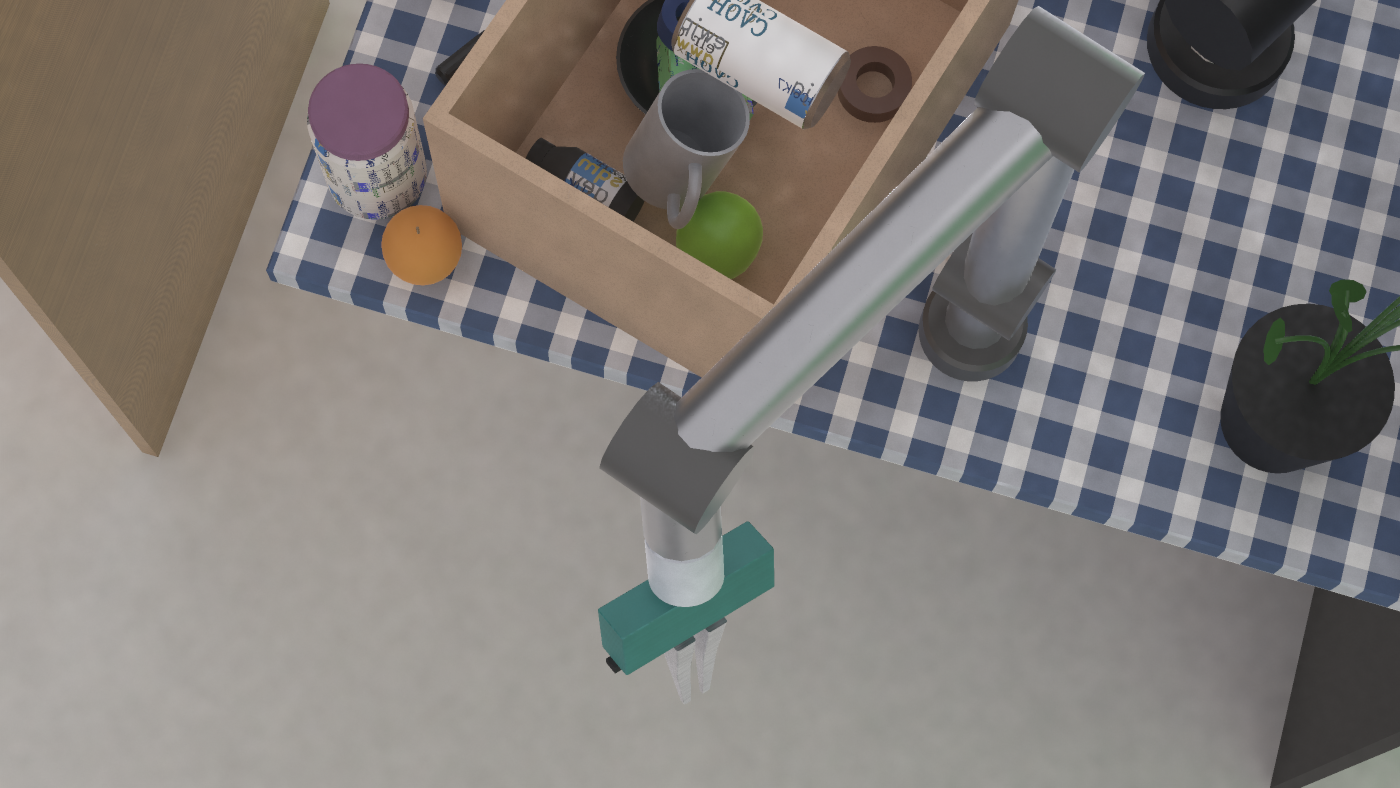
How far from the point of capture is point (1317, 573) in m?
1.796

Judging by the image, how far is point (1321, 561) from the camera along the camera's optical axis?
70.82 inches

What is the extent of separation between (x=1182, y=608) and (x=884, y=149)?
1175 millimetres

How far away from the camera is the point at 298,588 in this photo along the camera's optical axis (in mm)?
2638

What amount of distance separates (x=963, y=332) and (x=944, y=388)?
0.226ft

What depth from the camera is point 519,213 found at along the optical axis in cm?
171.7

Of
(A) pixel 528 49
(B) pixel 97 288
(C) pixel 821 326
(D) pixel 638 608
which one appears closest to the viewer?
(C) pixel 821 326

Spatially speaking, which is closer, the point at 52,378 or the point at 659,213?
the point at 659,213

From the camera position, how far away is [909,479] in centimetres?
269.4

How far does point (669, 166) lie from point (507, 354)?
1.019 meters

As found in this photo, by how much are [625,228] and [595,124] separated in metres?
0.278

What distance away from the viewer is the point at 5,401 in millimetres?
2692

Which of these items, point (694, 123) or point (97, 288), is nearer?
point (694, 123)

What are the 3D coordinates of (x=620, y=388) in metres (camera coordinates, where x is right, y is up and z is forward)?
(-0.094, 0.007, 2.716)

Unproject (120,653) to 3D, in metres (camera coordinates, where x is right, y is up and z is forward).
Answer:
(-0.660, -0.296, 2.612)

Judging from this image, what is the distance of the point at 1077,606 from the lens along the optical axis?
8.715 ft

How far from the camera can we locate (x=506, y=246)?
1814mm

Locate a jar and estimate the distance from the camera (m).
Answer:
(367, 141), 1.731 m
